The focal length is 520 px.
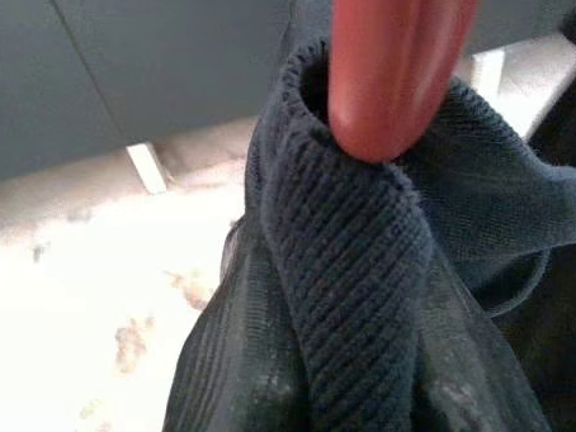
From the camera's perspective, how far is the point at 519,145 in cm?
8.5

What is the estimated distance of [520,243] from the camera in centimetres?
9.9

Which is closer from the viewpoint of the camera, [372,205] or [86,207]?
[372,205]

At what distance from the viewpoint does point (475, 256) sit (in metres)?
0.10

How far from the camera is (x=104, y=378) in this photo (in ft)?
2.57

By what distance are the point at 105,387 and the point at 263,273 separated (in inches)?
31.34

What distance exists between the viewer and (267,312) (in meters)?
0.06

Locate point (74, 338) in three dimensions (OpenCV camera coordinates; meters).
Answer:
(-0.340, 0.196, 0.822)

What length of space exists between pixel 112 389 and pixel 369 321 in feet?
2.63

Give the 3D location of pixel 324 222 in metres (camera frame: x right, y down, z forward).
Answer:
(0.004, 0.001, 0.058)

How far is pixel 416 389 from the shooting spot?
0.06 meters

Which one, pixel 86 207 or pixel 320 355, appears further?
pixel 86 207

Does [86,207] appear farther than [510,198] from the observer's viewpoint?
Yes

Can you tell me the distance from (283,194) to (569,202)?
6.4cm

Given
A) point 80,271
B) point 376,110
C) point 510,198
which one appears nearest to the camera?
point 376,110

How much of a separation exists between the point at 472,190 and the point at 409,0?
0.05m

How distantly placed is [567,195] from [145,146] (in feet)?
2.67

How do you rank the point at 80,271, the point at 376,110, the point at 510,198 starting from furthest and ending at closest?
the point at 80,271 > the point at 510,198 > the point at 376,110

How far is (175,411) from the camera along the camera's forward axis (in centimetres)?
6.6

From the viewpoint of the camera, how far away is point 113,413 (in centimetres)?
75.0

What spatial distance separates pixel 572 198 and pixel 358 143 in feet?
0.20

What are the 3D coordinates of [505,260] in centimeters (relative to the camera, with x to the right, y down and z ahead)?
(4.6, 0.9, 10.7)

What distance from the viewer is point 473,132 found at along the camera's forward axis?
79mm
